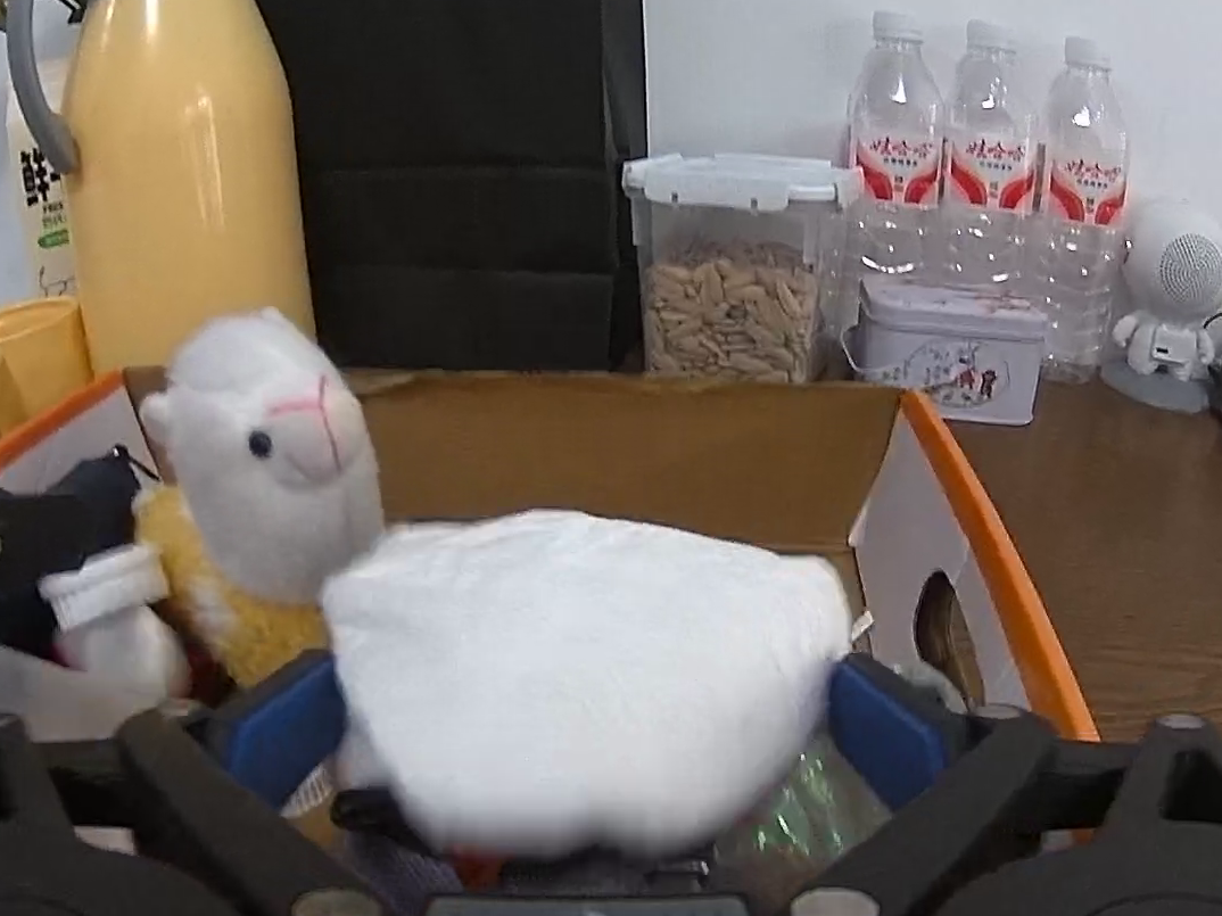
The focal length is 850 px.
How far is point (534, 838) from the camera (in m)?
0.11
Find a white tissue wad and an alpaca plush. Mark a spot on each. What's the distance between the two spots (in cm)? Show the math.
White tissue wad: pixel (553, 682), depth ≈ 12.3 cm
Alpaca plush: pixel (256, 419), depth ≈ 18.8 cm
Gap across the image ≈ 8.4 cm
Depth gap = 18.8 − 12.3 = 6.5 cm
Distance = √(gap across the image² + depth gap²) = √(8.4² + 6.5²) = 10.6 cm
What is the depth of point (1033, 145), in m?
0.45
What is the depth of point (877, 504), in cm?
29.4
